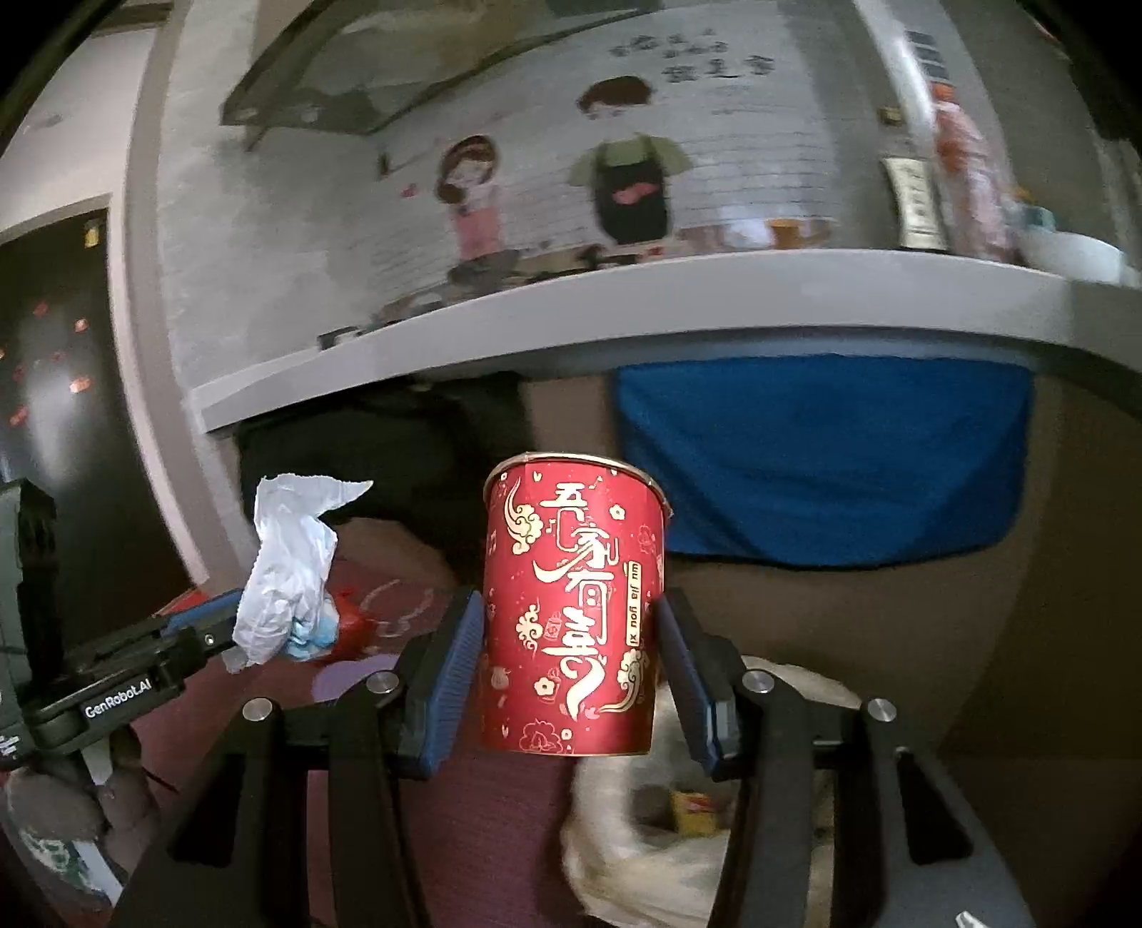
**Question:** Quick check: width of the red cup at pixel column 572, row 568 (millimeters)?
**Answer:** 44mm.

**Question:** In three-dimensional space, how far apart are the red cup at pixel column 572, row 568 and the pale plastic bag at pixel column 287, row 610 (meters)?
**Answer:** 0.13m.

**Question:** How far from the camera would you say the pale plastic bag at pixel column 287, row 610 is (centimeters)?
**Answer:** 15cm.

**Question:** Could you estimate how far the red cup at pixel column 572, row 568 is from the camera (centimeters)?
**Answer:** 11cm.

